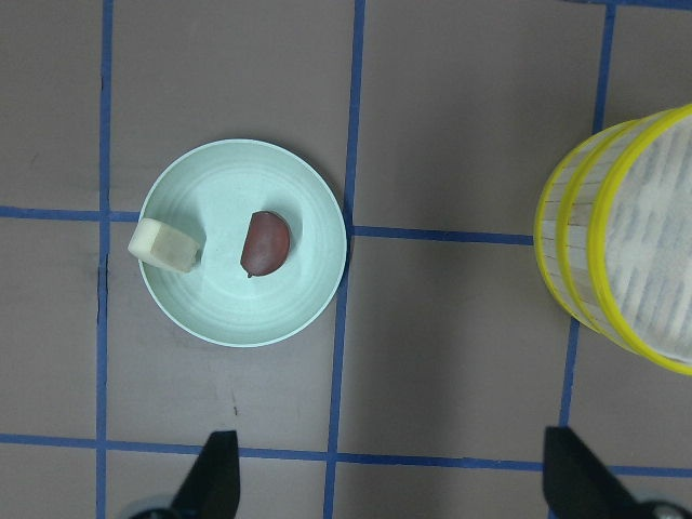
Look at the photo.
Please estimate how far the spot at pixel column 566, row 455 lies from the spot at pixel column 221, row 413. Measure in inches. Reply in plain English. That's roughly 17.7 inches.
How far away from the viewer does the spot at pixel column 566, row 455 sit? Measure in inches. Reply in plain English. I'd estimate 5.2 inches.
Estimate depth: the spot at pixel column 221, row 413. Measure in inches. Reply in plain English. It's roughly 20.6 inches from the lens.
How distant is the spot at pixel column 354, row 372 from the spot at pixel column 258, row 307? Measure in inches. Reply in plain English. About 4.7 inches apart.
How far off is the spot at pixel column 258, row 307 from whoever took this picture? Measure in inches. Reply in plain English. I'd say 20.0 inches.
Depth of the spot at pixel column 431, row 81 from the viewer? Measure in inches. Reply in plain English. 19.4 inches, roughly.
